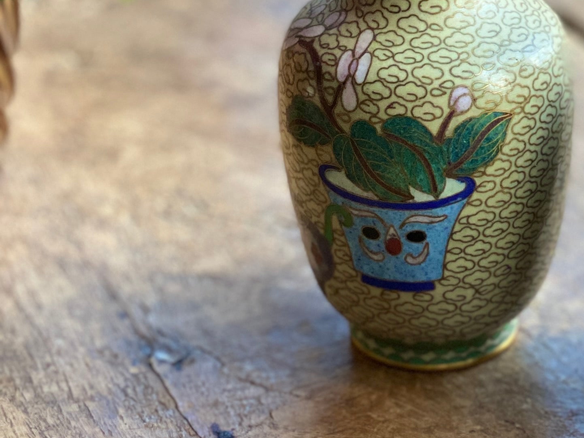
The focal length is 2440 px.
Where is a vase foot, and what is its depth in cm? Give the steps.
Pixel: (433, 349)
Endpoints: (358, 351), (508, 346)
Size in the image = √((508 − 358)² + (351 − 346)²) = 150 px
Actual size ≈ 3.9 cm
Depth = focal length × actual size ÷ size in the image = 2440 × 3.9 ÷ 150 = 63.4 cm
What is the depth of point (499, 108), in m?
0.589
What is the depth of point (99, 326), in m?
0.647
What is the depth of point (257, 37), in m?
0.794
